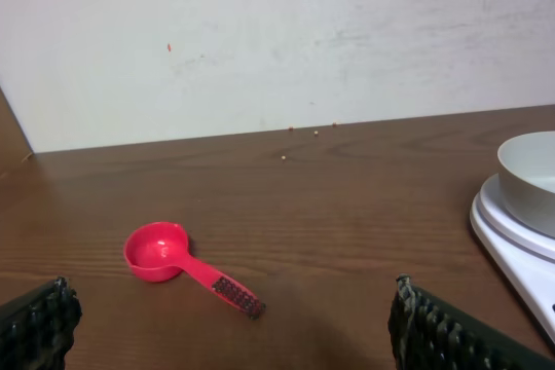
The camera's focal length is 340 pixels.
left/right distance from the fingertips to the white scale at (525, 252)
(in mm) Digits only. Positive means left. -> -232
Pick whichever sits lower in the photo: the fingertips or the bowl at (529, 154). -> the fingertips
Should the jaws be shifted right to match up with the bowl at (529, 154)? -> yes
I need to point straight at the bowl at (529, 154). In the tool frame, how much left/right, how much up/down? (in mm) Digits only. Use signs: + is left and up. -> (-270, -36)
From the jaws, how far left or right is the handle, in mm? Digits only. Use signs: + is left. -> 7
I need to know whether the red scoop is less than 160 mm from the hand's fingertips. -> no
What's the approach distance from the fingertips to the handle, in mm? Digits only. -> 152
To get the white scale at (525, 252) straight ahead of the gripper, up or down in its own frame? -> down
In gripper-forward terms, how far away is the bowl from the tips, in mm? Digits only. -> 216
